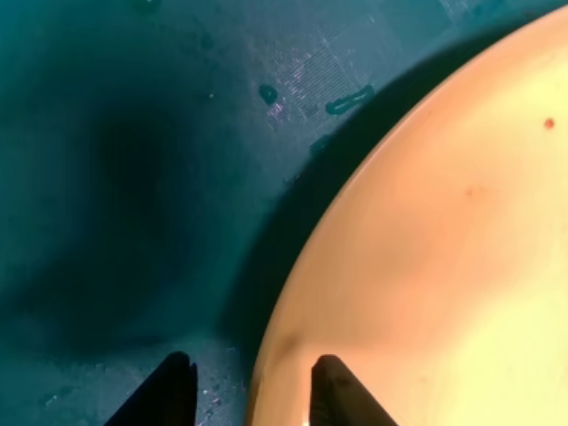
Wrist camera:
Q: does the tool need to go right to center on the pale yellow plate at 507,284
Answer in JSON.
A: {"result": true}
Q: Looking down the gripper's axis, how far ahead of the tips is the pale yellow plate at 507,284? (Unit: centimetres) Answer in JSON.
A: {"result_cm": 2.0}
